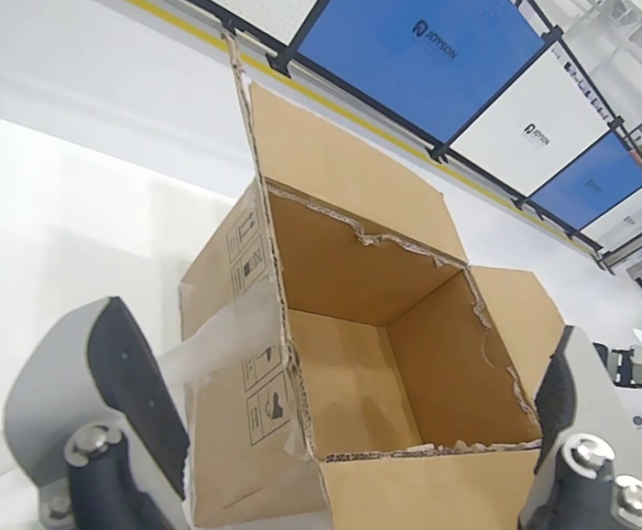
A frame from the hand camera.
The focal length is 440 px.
Kindly provide the distance between the box located at x=384, y=374 and the surface at x=34, y=400. In centimetres, please.
50.0
Estimate how far from the lens the box located at x=384, y=374 is. In centimetres, please.
54.9
Which of the two, the surface at x=11, y=104 or the surface at x=395, y=91, is further from the camera?
surface at x=395, y=91
is the camera less than 200 cm away from the surface at x=612, y=339
Answer yes or no.
No
Tell me the distance from the camera to the surface at x=68, y=211. In centimetres, please.
43.5
The surface at x=34, y=400 and the surface at x=537, y=148: which one is nearer to the camera?
surface at x=34, y=400
